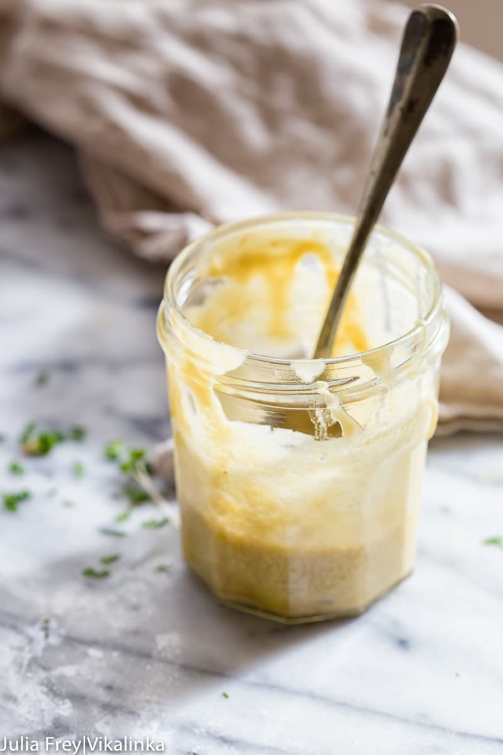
Operator: What length does the jar rim seen at [305, 216] have? Give it in centimeters. Reply in plain English.
Robot: Measured along its longest side, the jar rim seen at [305, 216] is about 7.4 cm.
Operator: What length does the clear glass jar seen at [299, 418] have? Give it in centimeters. Reply in plain English.
Robot: Measured along its longest side, the clear glass jar seen at [299, 418] is about 10.7 cm.
Operator: Distance, the spoon handle seen at [395, 137] to the clear glass jar seen at [299, 418]? Give it in centimeters. Reply in plain English.
Robot: In the real scene, the spoon handle seen at [395, 137] and the clear glass jar seen at [299, 418] are separated by 7.6 cm, point to point.
Operator: Can I get the width of the clear glass jar seen at [299, 418]? Give it in centimeters. Reply in plain English.
Robot: The estimated width of the clear glass jar seen at [299, 418] is 6.9 cm.
